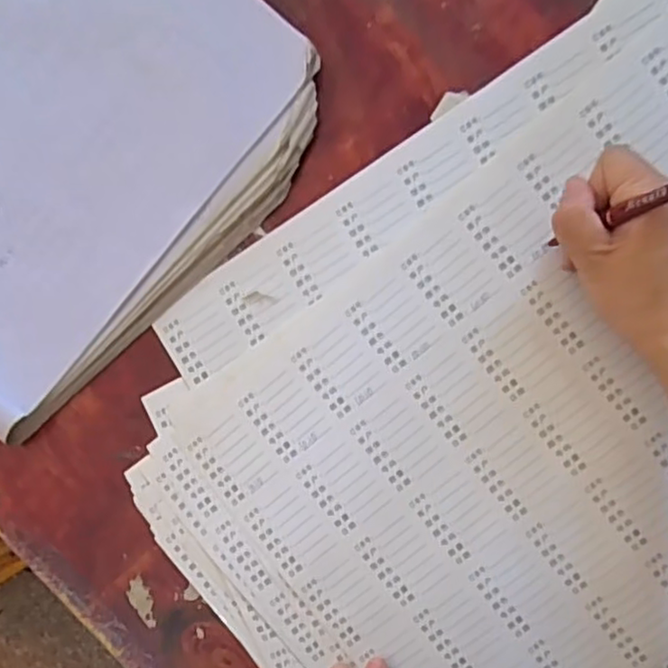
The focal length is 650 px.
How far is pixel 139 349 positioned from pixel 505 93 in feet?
0.92

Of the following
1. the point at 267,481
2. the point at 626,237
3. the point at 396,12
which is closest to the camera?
the point at 626,237

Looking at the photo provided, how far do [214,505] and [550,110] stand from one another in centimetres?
32.0

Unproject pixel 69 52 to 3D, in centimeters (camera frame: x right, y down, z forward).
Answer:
(-16.6, -16.6, 44.5)

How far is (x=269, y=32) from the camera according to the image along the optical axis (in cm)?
44.1

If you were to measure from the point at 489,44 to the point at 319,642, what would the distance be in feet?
1.28

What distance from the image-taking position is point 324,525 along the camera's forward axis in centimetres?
40.1

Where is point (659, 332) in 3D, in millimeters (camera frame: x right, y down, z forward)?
(172, 5, 358)

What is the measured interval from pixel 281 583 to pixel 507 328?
0.22 metres

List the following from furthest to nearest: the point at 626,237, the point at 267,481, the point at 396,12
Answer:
the point at 396,12 → the point at 267,481 → the point at 626,237

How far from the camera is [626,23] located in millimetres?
437

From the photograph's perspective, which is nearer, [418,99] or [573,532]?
[573,532]

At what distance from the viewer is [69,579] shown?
417 mm

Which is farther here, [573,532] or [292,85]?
[292,85]

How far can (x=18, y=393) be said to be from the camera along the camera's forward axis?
41.7 centimetres

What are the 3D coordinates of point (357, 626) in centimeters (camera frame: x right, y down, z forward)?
(1.5, 19.3, 39.3)

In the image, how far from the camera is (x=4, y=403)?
41.4 centimetres

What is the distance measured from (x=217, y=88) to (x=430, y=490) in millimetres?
284

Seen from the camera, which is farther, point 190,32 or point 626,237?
point 190,32

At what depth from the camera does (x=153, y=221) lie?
0.44 meters

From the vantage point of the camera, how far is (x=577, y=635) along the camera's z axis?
384 millimetres

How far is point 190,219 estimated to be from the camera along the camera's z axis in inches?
17.16

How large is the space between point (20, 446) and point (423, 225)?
30.6cm
